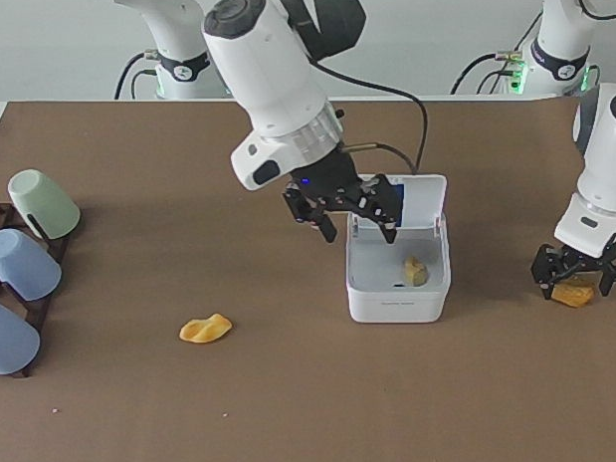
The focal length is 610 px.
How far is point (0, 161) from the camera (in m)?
1.134
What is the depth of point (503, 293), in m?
0.991
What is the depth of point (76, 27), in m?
1.814
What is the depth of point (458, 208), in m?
1.089
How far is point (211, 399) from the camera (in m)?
0.881
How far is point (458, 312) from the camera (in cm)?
96.9
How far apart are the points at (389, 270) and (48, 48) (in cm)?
146.4
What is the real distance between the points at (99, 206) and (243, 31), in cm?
63.6
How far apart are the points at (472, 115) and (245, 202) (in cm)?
48.4
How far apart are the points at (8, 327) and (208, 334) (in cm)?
26.5
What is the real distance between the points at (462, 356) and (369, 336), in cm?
14.4
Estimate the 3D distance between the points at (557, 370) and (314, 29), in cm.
60.5
